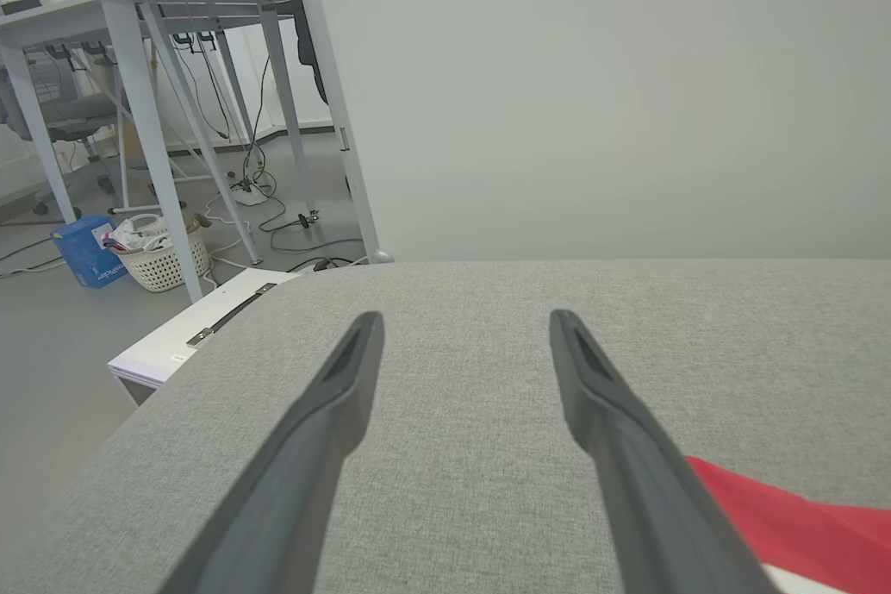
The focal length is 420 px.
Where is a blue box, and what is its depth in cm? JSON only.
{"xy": [95, 265], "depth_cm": 145.9}
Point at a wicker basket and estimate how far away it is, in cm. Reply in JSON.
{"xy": [152, 265], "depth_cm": 127.0}
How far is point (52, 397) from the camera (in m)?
1.03
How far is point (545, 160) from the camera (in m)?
0.59
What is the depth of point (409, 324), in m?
0.35
